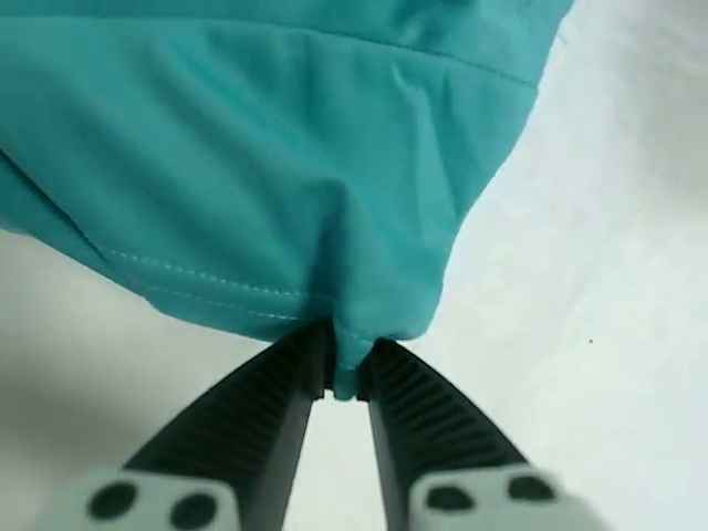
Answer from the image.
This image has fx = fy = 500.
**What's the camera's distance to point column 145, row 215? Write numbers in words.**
one hundred thirty-nine millimetres

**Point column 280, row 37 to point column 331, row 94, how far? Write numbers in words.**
nineteen millimetres

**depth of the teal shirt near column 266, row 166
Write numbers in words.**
one hundred thirty-five millimetres

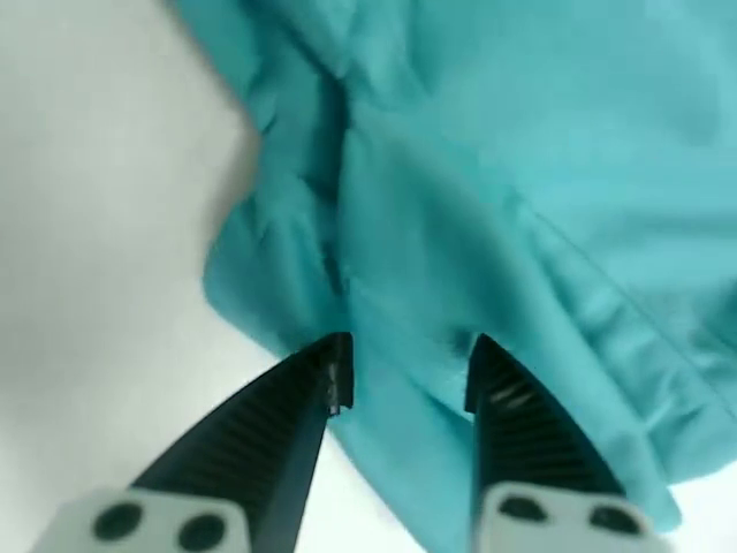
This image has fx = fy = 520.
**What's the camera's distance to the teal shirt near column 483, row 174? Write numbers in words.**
one hundred twenty-nine millimetres

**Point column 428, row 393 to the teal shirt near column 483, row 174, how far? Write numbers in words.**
sixty millimetres

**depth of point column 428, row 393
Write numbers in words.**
one hundred forty-one millimetres

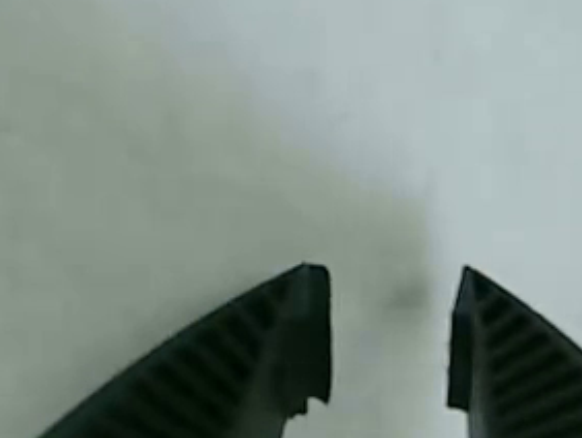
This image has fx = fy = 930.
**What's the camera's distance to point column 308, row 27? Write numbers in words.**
one hundred twenty-nine millimetres

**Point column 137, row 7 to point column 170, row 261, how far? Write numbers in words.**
thirty-six millimetres

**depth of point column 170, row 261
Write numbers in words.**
one hundred thirty-five millimetres

